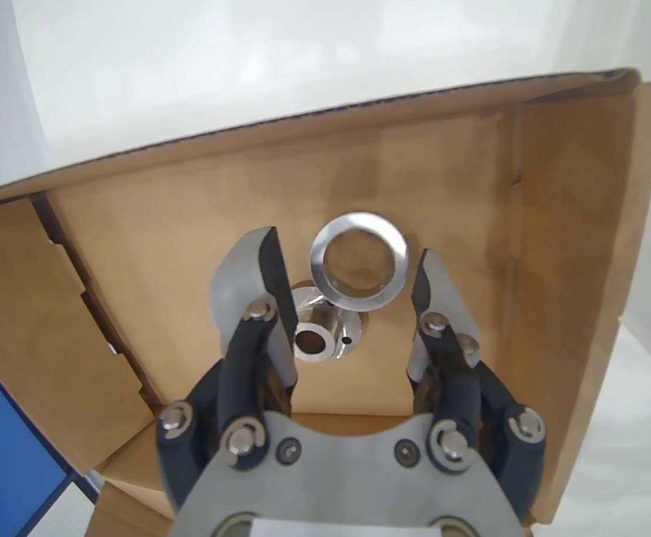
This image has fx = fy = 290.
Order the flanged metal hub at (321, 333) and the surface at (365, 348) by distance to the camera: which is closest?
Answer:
The flanged metal hub at (321, 333).
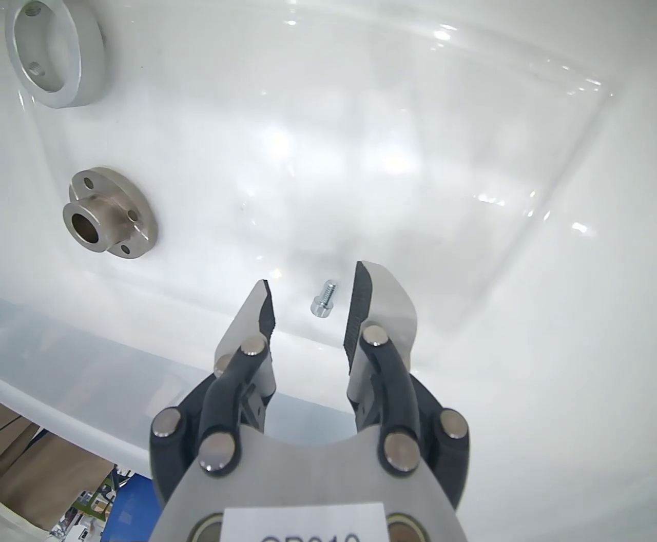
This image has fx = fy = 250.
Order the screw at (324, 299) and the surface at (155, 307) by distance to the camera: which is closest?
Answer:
The screw at (324, 299).
